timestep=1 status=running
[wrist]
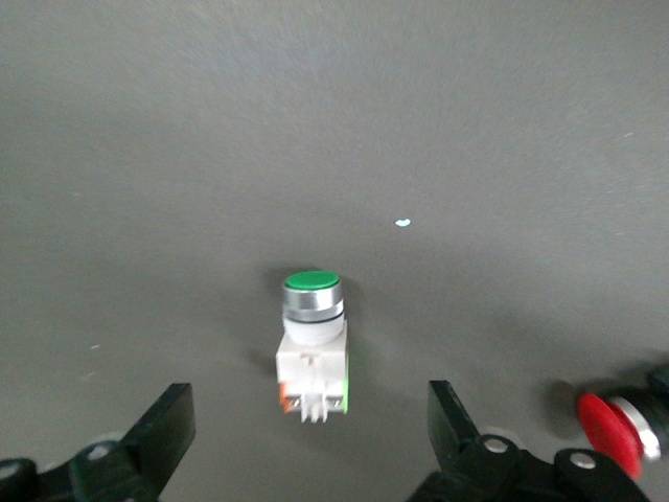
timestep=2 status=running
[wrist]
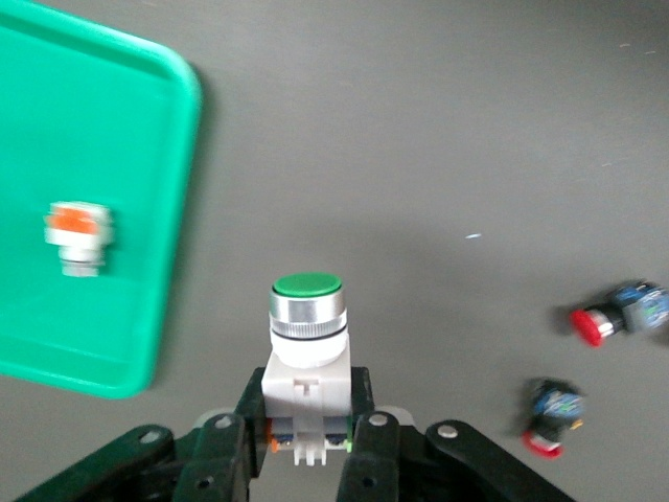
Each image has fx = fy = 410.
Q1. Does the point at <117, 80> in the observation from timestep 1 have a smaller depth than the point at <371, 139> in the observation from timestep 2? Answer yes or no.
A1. Yes.

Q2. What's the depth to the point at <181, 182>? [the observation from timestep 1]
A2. 19.4 cm.

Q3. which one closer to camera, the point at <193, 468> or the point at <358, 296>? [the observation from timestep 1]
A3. The point at <358, 296>.

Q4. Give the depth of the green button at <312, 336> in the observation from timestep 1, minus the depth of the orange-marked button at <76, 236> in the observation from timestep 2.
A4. -16.5 cm.

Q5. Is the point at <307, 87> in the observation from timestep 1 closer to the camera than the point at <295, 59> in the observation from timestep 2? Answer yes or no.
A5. Yes.

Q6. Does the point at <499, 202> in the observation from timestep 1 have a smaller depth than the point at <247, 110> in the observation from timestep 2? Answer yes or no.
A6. Yes.

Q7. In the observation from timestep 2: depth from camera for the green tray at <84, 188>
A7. 36.1 cm.

